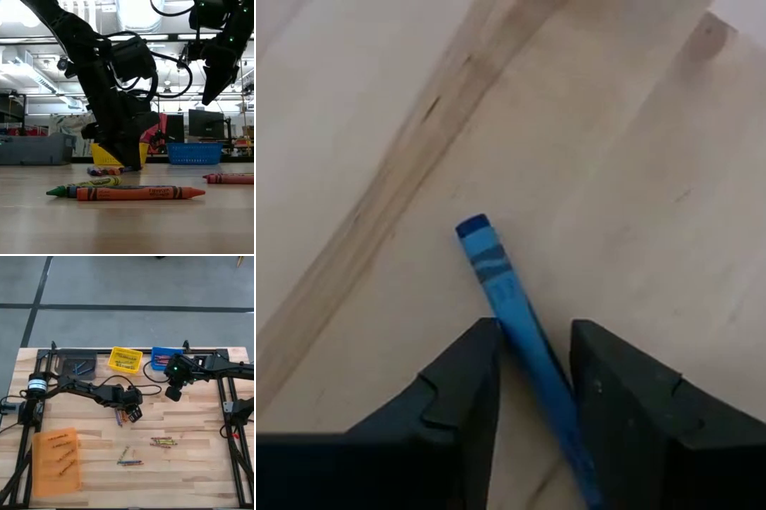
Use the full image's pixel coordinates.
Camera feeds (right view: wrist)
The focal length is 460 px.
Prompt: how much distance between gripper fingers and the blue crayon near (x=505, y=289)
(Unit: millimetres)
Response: 17 mm

